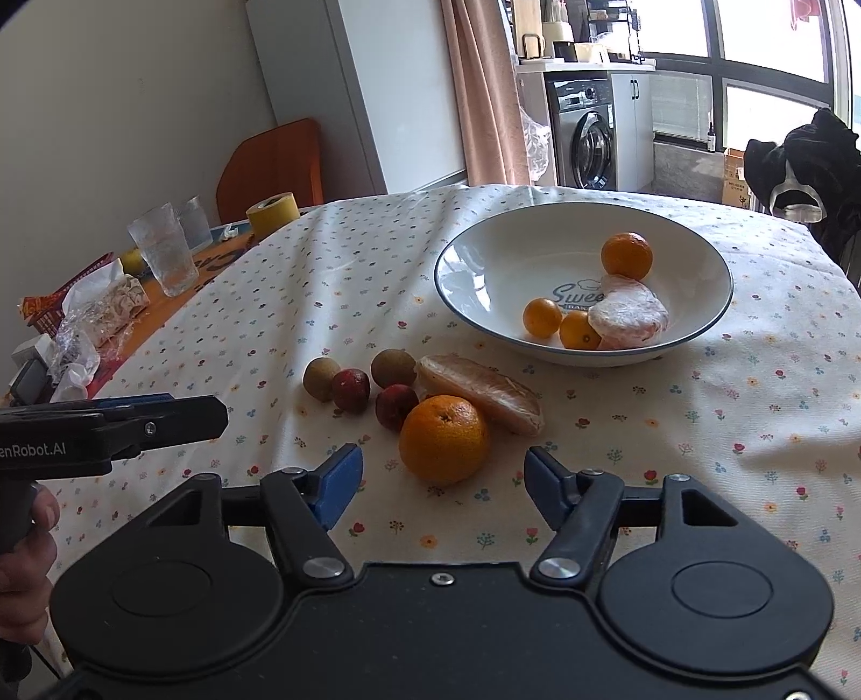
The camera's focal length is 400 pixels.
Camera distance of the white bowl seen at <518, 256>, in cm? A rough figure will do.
32 cm
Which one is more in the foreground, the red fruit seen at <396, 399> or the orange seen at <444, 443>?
the orange
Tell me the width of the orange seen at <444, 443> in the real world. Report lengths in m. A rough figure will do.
0.04 m
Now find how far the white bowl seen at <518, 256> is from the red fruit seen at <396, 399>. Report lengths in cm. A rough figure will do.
18 cm
